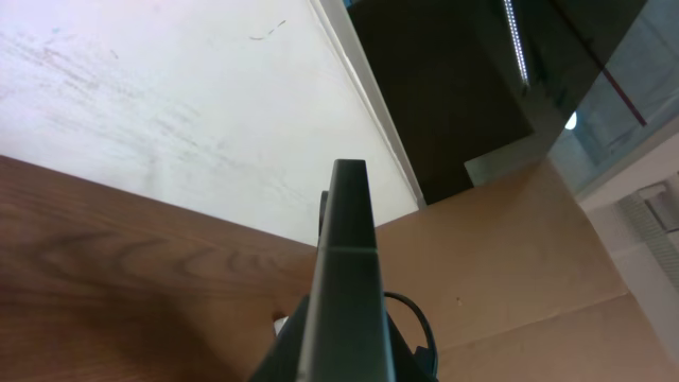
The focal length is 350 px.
pixel column 639, row 138 camera range (inches): 97.7
pixel column 648, row 244 distance to camera (inches): 120.5
pixel column 617, row 87 z distance from camera (inches): 106.4
depth reading for pixel column 76, row 224 (inches): 15.7
pixel column 588, row 229 z distance from camera (inches): 36.9
camera-to-pixel column 292, row 261 distance (inches): 36.8
true distance pixel column 76, row 224 to pixel column 639, row 138 (inches): 128.3
pixel column 503, row 87 range from camera (inches): 25.5
